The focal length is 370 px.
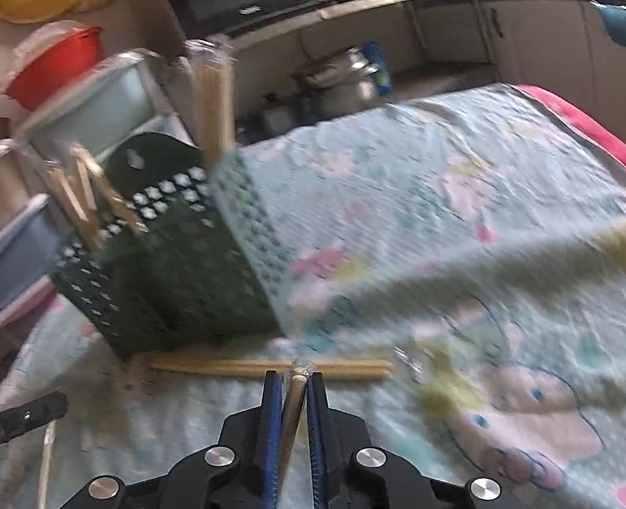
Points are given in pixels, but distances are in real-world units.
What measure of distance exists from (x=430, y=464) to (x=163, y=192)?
268 mm

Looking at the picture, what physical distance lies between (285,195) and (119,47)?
0.915m

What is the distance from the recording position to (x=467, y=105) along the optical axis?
0.505 m

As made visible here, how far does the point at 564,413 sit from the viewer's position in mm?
143

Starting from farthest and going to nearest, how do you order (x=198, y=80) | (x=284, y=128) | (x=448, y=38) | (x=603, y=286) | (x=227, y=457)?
1. (x=448, y=38)
2. (x=284, y=128)
3. (x=198, y=80)
4. (x=603, y=286)
5. (x=227, y=457)

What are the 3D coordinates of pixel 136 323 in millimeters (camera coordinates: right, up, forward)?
(-144, -54, 277)

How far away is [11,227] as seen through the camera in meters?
0.651

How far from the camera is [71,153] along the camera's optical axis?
267mm

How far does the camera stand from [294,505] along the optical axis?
0.156m

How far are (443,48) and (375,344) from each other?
1.633m

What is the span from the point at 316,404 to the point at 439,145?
15.50 inches

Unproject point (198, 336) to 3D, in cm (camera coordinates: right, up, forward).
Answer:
(-9.0, -6.4, 28.1)

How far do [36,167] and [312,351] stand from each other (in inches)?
32.52

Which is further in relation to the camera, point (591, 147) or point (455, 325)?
point (591, 147)

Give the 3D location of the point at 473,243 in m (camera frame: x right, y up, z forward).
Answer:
(0.118, 0.010, 0.257)

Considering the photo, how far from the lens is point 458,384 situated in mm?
182

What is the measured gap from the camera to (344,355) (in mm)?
229

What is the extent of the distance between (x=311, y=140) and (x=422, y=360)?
0.454 metres

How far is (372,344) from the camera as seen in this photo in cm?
22.7

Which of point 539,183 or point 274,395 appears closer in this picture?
point 274,395

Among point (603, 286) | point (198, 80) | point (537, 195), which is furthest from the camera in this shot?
point (537, 195)

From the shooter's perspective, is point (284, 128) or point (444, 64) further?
point (444, 64)

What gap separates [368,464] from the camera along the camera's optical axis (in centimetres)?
7.0
